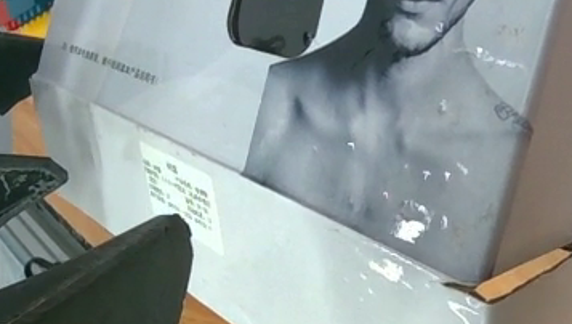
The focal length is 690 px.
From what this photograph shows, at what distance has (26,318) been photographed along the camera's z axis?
9.7 centimetres

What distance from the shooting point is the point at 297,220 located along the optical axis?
189 millimetres

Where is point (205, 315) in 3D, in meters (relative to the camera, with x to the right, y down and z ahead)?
(-0.052, 0.104, 0.485)

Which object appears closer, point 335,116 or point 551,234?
point 551,234

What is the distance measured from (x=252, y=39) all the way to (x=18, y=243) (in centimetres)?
65.0

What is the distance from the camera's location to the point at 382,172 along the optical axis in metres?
0.167

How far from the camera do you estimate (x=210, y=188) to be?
226 millimetres

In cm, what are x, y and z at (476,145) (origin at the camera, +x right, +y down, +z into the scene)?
(4.2, -0.4, 14.7)

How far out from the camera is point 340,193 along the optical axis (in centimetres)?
17.7

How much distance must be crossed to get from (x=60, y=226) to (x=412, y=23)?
599 millimetres

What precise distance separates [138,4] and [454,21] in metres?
0.151

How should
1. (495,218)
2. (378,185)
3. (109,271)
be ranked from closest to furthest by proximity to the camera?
(109,271), (495,218), (378,185)

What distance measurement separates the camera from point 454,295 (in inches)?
5.74

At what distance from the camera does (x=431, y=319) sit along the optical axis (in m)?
0.154

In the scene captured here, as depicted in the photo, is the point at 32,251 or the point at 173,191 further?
the point at 32,251

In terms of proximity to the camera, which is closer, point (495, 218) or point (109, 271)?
point (109, 271)

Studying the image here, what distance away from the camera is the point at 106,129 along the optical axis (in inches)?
11.03

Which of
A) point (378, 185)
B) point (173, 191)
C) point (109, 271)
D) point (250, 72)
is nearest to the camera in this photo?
point (109, 271)

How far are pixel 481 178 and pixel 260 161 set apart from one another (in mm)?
77

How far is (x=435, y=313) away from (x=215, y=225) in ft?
0.314

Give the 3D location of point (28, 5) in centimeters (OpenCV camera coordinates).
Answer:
(-19.1, -11.9, 55.9)

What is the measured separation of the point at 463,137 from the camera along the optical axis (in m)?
0.150

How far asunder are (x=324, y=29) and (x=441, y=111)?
0.158 ft
